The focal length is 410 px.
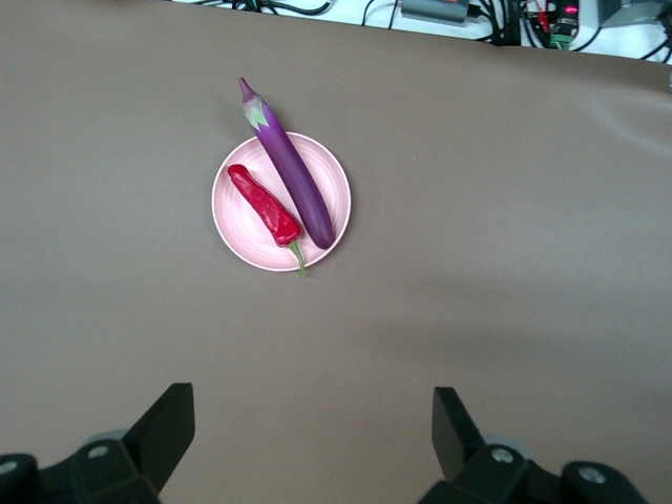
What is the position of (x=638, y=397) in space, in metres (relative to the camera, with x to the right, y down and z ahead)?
(0.454, 0.213, 0.611)

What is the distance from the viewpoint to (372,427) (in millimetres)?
616

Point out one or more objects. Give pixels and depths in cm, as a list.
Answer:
- pink plate [235, 209]: 59.8 cm
- chili pepper [264, 207]: 56.3 cm

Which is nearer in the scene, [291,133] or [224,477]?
[291,133]

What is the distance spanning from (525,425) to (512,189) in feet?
1.173

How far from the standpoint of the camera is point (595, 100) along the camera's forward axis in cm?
59.6

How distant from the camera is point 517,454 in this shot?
10.5 cm

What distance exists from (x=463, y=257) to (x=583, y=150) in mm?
238

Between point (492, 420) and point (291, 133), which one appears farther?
point (492, 420)

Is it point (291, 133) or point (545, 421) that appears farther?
point (545, 421)

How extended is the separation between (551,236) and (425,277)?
0.198 metres

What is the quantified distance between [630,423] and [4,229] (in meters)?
0.990

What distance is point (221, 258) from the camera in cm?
60.8

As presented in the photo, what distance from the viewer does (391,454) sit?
61.7 centimetres

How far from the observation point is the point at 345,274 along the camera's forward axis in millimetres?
609

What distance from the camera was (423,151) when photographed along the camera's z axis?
0.601 m

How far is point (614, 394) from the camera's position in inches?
24.04

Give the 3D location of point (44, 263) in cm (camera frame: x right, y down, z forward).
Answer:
(-44.5, 1.0, 60.9)
